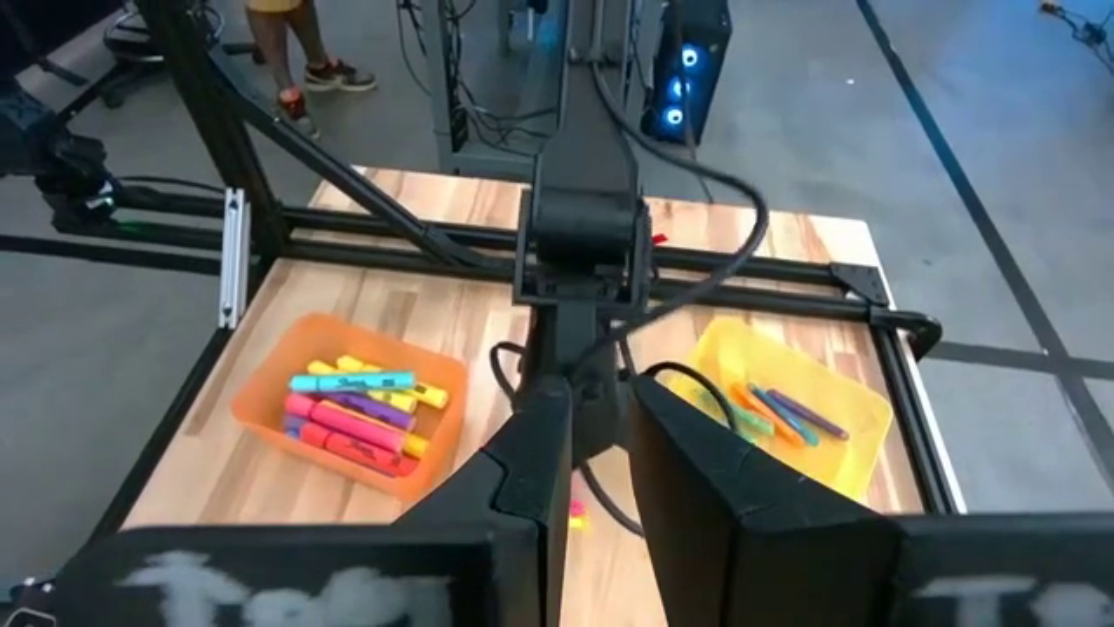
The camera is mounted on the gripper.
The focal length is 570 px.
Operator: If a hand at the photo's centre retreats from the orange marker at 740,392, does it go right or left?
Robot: Left
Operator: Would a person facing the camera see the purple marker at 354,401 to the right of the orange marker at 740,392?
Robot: Yes
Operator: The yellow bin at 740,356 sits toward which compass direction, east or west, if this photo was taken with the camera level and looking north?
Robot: East
